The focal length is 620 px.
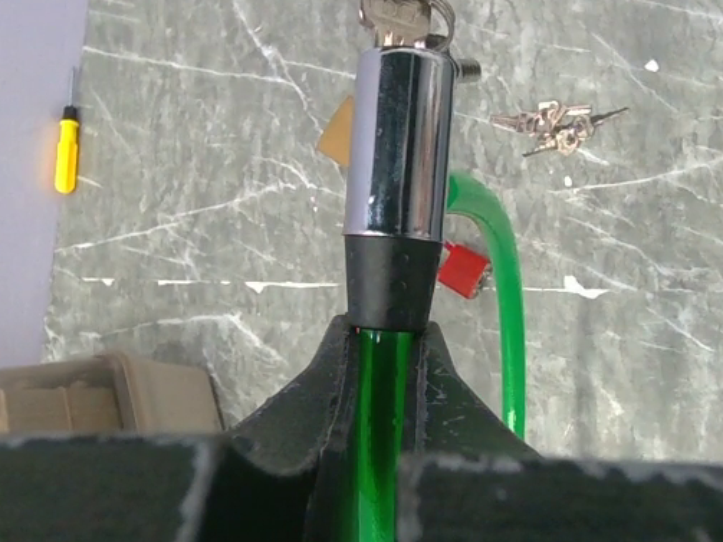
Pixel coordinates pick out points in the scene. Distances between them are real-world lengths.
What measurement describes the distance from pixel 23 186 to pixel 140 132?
0.139 metres

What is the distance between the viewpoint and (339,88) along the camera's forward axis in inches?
22.82

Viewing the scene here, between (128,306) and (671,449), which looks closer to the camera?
(671,449)

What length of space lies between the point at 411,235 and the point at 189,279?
1.786 feet

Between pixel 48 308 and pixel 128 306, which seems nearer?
pixel 128 306

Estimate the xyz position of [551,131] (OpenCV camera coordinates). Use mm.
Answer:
(151, -110, 478)

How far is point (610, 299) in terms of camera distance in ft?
1.448

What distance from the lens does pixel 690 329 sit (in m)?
0.413

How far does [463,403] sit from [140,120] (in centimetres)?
68.3

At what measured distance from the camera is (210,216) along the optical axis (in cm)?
63.4

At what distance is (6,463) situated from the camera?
3.6 centimetres

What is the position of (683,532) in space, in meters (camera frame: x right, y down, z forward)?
(0.016, 0.013, 0.030)

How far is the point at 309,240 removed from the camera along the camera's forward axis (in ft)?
1.883

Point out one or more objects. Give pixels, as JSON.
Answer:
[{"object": "cable lock", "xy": [398, 140]}]

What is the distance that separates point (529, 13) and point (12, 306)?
1.985 feet

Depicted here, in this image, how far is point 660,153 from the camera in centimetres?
43.7

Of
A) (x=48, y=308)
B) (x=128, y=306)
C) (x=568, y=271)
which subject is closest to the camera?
(x=568, y=271)

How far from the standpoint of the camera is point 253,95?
24.70 inches
